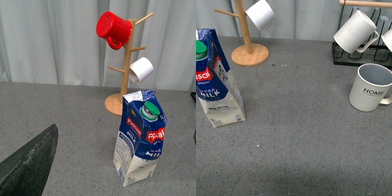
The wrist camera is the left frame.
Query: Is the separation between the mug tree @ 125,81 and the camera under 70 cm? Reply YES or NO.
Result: YES
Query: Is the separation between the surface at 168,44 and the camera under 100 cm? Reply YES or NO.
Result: YES
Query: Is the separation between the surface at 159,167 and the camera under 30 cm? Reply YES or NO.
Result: NO
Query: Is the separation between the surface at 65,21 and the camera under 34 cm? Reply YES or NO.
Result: NO
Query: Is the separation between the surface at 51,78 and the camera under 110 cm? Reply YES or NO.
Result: YES
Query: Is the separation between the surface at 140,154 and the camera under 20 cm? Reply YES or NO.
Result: NO
